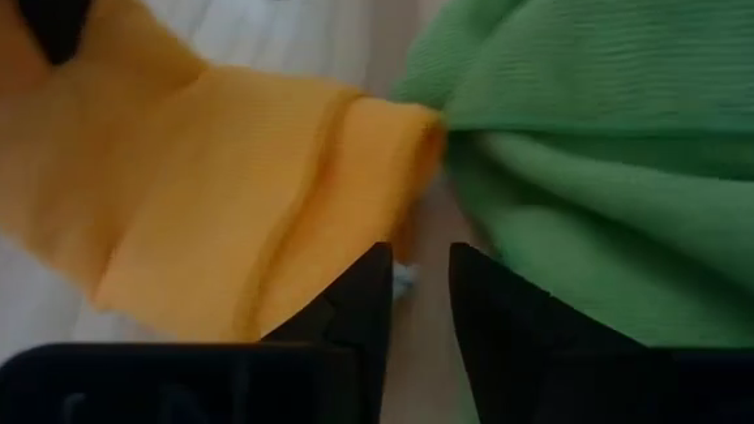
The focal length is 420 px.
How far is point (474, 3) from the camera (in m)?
0.16
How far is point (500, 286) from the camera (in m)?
0.08
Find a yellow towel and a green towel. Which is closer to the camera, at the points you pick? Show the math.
Yellow towel: at (196, 181), depth ≈ 14.8 cm
Green towel: at (608, 64), depth ≈ 10.7 cm
Compare the depths: 10.7 < 14.8
Closer to the camera: green towel
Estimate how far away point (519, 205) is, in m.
0.13
